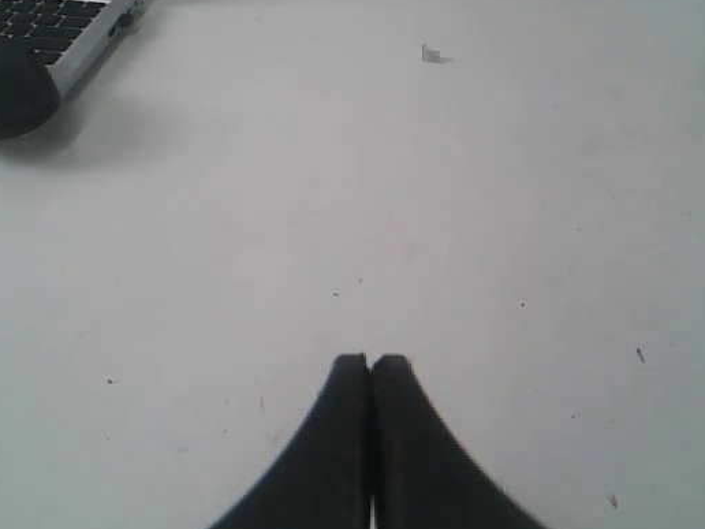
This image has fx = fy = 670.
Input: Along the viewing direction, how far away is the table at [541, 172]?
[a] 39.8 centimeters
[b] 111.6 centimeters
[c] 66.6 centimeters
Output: [a] 39.8 centimeters
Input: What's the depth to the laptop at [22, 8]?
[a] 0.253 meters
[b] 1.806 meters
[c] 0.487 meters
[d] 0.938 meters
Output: [c] 0.487 meters
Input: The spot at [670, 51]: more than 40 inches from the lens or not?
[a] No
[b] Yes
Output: [a] No
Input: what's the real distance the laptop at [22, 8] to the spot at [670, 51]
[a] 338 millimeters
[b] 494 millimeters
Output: [b] 494 millimeters
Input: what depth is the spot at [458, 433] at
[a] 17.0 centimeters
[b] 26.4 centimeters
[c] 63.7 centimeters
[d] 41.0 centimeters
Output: [b] 26.4 centimeters
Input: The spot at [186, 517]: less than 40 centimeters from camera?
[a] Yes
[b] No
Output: [a] Yes
